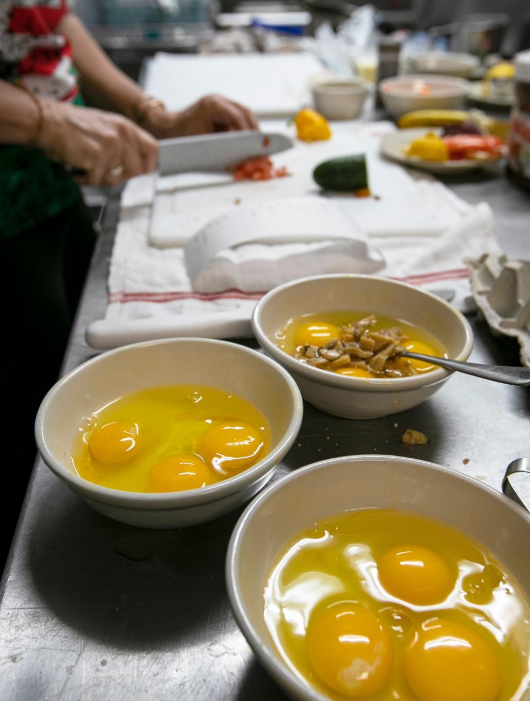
Could you tell me how far apart the bowl of raw eggs @ x=169, y=429 and the bowl with mushrooms and egg @ x=359, y=342 really are? Answer: Looks like 6 inches.
is the camera less than 50 inches away from the bowl with mushrooms and egg @ x=359, y=342 Answer: Yes.
The spot at pixel x=16, y=129 to the spot at pixel x=322, y=260, how far? Answer: Roughly 12 inches in a straight line.
Need depth of the bowl of raw eggs @ x=169, y=429 from the camera. Answer: Its depth is about 21 inches.
Is the spot at pixel x=140, y=448 nearer the camera than the spot at pixel x=322, y=260 is? Answer: Yes.
